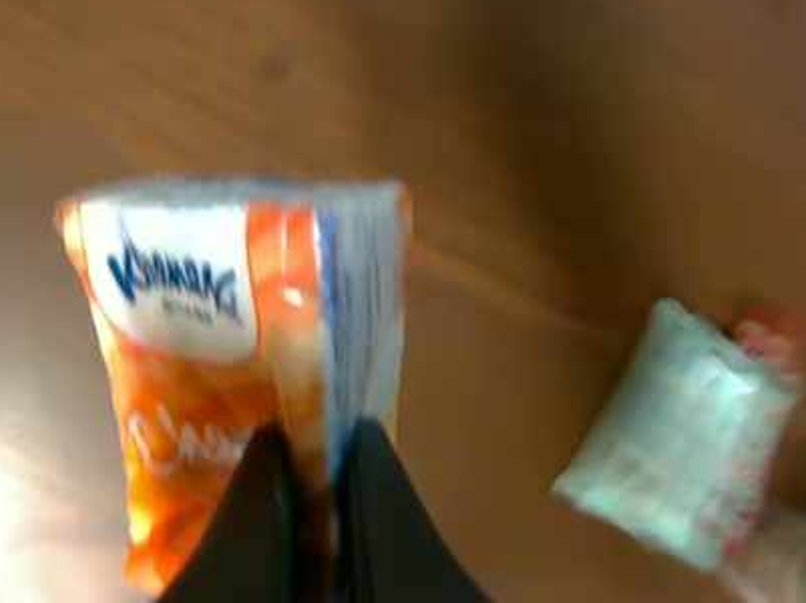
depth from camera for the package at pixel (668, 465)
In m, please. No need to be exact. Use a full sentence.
From the lens, the package at pixel (668, 465) is about 0.38 metres away.
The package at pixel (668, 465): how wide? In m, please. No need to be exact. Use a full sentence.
Side to side, the width of the package at pixel (668, 465) is about 0.10 metres.
